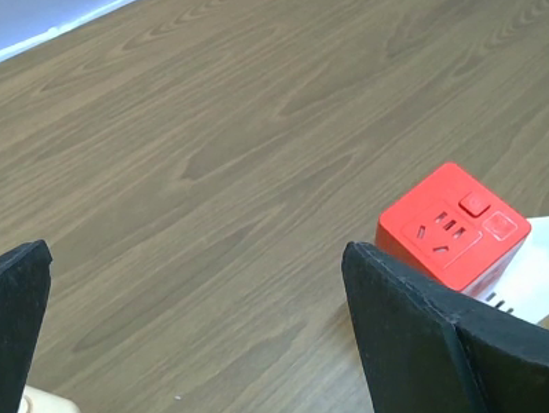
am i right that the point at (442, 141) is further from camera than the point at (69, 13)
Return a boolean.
False
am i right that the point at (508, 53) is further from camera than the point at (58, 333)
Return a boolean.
True
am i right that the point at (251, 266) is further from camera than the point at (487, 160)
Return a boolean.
False
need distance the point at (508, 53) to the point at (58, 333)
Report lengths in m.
0.48
